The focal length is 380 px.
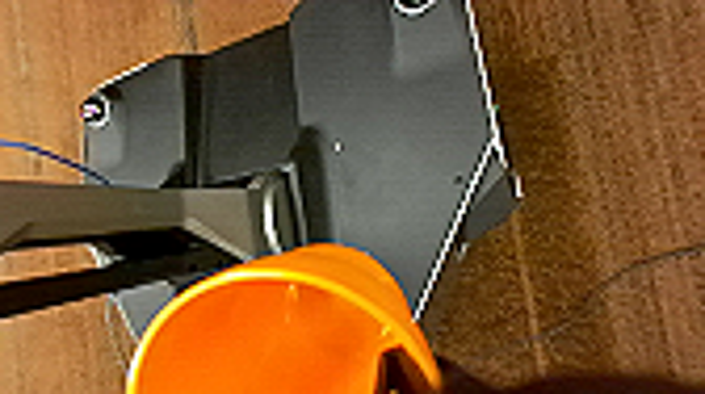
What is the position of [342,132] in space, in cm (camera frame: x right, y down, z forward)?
(-1.2, -7.9, 46.3)

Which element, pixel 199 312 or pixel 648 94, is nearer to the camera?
pixel 199 312

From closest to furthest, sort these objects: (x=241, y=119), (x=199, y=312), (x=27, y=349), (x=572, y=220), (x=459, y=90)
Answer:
(x=199, y=312) → (x=459, y=90) → (x=241, y=119) → (x=572, y=220) → (x=27, y=349)

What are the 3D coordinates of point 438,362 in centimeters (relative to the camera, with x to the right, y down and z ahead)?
(2.5, 4.8, 11.0)

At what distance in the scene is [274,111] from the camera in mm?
529

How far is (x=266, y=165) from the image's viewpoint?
1.719 feet

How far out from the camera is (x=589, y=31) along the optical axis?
636 millimetres

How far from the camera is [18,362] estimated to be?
107.7cm

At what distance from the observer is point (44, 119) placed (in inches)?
42.32

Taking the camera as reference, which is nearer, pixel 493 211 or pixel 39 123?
pixel 493 211

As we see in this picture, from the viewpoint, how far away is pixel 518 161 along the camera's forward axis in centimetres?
66.7

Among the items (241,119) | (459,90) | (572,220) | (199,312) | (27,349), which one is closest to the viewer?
(199,312)

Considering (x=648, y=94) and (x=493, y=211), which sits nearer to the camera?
(x=493, y=211)

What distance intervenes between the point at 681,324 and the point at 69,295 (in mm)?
791

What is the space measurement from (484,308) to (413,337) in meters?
0.631

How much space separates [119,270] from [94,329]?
35.52 inches

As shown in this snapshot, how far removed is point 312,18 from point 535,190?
1.512ft

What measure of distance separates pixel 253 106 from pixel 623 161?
594mm

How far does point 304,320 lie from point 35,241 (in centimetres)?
20.1

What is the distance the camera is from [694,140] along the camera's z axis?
591 millimetres

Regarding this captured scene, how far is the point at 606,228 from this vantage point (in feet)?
2.052

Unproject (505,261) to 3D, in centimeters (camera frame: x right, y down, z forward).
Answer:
(27.3, 11.6, 67.1)

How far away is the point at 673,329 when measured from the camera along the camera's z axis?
1.946 ft
